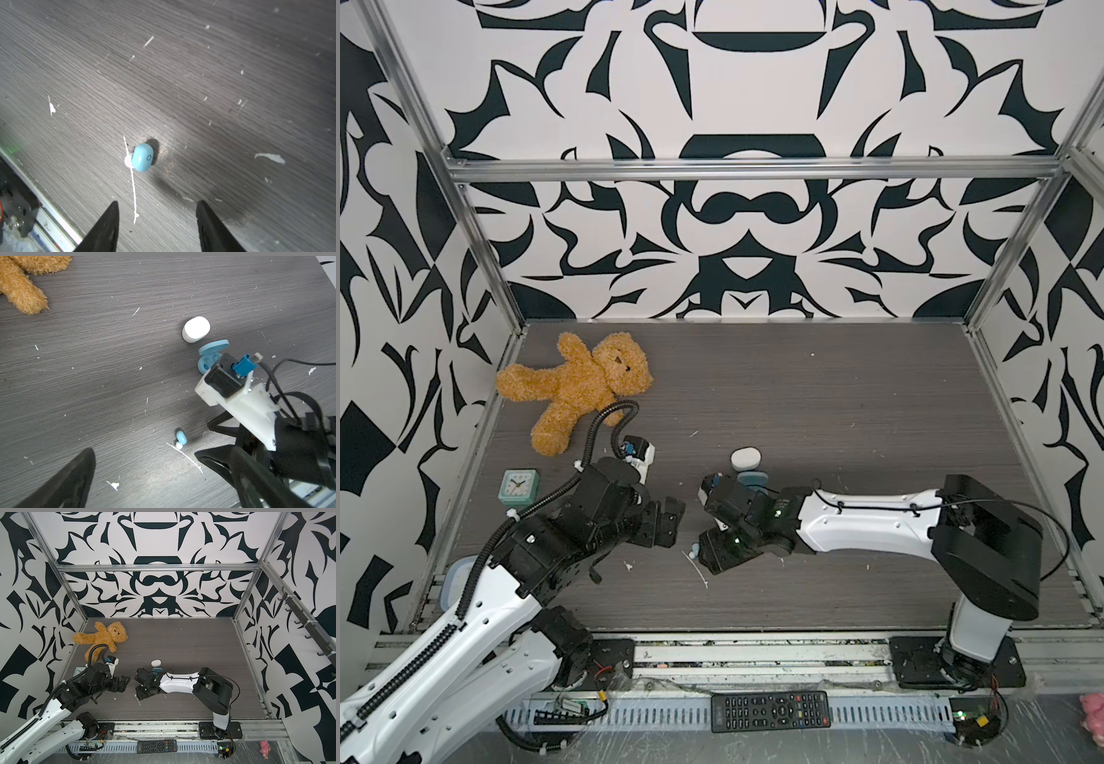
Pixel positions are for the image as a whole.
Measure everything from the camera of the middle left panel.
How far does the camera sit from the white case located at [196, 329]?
Around 28.3 cm.
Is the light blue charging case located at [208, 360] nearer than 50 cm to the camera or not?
Yes.
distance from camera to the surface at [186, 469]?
Around 24.8 cm.
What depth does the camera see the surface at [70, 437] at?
Around 21.4 cm.
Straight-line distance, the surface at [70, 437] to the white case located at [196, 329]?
Around 28.2 cm.
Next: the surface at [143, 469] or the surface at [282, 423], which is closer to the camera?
The surface at [282, 423].
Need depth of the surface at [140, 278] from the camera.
Around 30.8 cm.
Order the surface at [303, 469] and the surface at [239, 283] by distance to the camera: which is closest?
The surface at [303, 469].
